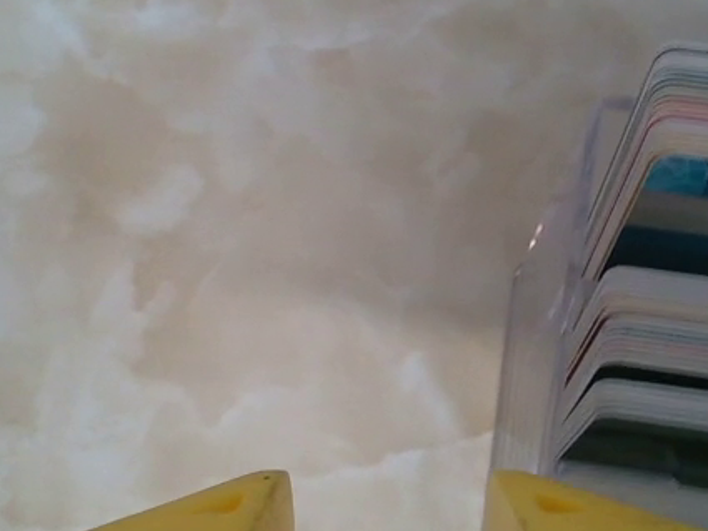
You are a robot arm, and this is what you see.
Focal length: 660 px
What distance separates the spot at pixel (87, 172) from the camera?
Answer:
190 mm
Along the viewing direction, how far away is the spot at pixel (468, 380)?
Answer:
171 mm
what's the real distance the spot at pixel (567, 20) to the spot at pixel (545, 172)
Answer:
46 mm
